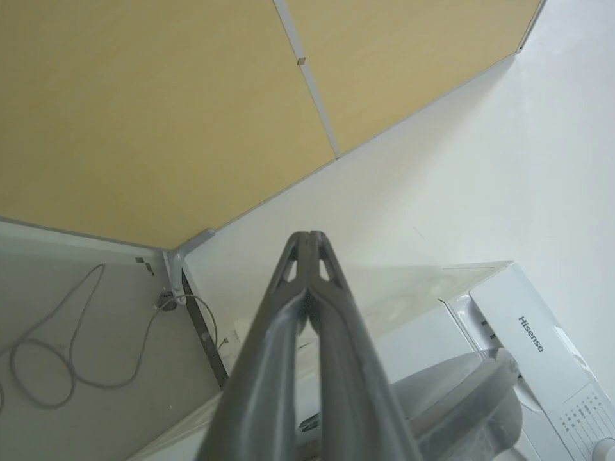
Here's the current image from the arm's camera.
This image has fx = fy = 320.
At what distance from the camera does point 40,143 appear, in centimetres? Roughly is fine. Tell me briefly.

Looking through the camera, point 40,143 is about 53 cm away.

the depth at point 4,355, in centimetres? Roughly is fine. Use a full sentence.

The distance from the camera to point 4,355 comes out to 57 cm.

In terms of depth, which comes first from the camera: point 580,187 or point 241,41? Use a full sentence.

Weighing point 580,187 against point 241,41 for camera distance, the nearer is point 241,41.

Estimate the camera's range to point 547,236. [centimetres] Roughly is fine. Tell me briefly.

Point 547,236 appears at a camera distance of 94 cm.

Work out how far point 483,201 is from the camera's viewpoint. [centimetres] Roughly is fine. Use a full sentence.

The distance from the camera to point 483,201 comes out to 99 cm.

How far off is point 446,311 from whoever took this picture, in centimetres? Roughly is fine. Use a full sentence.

From where the picture was taken, point 446,311 is about 48 cm away.

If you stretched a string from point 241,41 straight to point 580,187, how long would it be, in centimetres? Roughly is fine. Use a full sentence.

The vector from point 241,41 to point 580,187 has a length of 106 cm.

